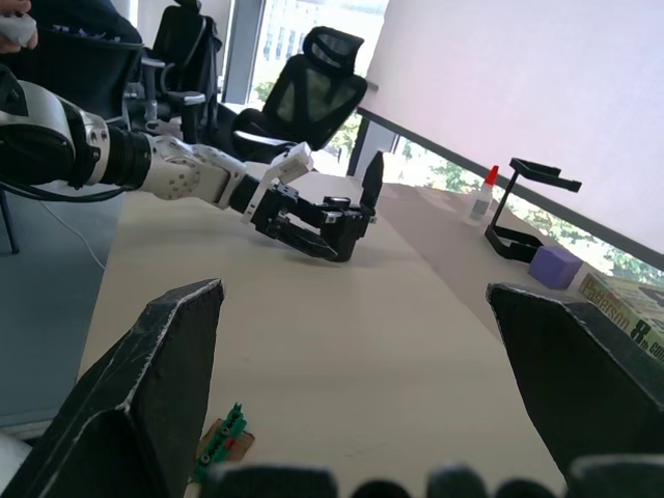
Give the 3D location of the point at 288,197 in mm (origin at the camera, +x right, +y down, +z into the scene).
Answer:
(-51, -60, 472)

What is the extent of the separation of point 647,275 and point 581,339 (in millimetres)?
984

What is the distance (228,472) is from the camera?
47mm

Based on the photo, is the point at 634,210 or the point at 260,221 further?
the point at 634,210

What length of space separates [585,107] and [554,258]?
530 mm

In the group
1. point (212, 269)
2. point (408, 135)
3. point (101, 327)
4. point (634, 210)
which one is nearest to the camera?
point (101, 327)

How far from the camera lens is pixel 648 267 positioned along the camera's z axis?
81.7 cm

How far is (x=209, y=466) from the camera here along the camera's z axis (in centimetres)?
23.2

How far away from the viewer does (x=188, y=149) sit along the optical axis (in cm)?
44.7

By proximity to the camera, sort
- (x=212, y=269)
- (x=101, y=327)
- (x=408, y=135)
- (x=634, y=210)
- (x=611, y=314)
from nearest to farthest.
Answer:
(x=101, y=327) < (x=212, y=269) < (x=611, y=314) < (x=634, y=210) < (x=408, y=135)

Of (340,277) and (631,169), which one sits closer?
(340,277)

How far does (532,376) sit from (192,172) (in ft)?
1.395

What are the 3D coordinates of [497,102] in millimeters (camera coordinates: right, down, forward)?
(452, -405, 1108)

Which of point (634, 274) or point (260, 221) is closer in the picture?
point (260, 221)

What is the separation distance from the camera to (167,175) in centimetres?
42.8

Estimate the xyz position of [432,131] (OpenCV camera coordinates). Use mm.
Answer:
(314, -376, 1288)

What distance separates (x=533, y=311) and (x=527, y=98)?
113.3 centimetres

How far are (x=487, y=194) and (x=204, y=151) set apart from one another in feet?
1.748

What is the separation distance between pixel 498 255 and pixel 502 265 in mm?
36

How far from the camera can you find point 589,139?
3.002 ft

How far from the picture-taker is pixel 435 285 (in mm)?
517

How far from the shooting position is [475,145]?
45.31 inches

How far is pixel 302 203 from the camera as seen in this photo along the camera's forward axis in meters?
0.484
